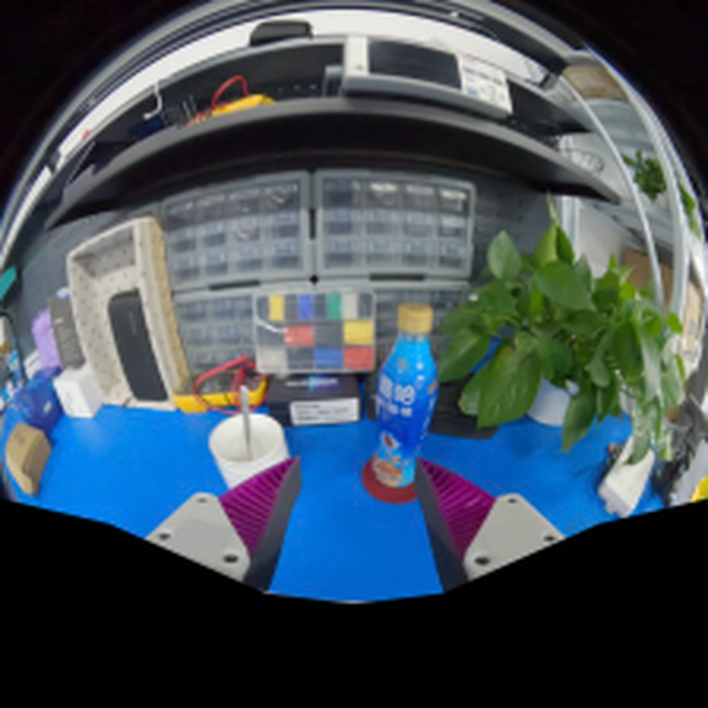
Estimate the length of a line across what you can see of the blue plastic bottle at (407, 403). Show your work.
True size ~ 5.5 cm
Edge pixels: (376, 398), (432, 407)
Apparent size = sqrt((432 - 376)**2 + (407 - 398)**2) = 57 px
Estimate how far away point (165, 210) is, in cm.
35.1
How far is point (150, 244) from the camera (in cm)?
32.7
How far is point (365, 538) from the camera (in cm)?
25.1
